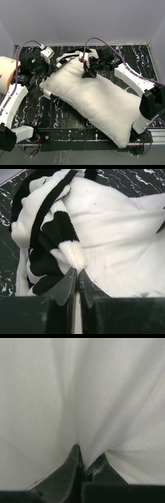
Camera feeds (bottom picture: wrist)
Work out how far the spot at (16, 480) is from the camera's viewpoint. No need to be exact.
The spot at (16, 480) sits about 16 centimeters away.
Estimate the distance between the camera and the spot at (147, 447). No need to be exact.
14 centimeters.
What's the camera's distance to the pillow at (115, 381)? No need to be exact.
About 13 centimeters.
